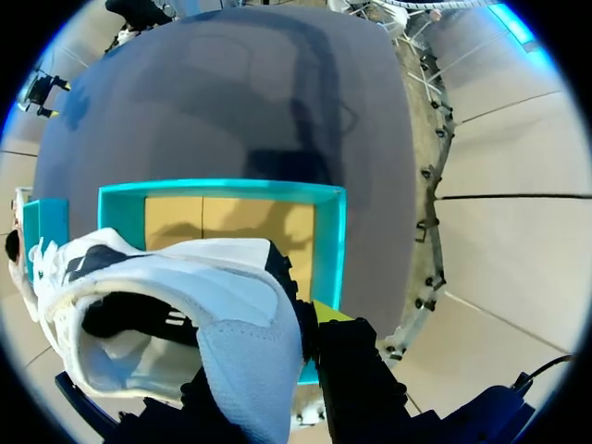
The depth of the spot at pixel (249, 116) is 33.8 centimetres.
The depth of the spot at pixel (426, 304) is 121.6 centimetres.
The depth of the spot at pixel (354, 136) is 36.1 centimetres.
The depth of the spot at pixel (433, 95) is 115.5 centimetres.
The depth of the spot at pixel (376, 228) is 37.7 centimetres.
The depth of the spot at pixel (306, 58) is 33.8 centimetres.
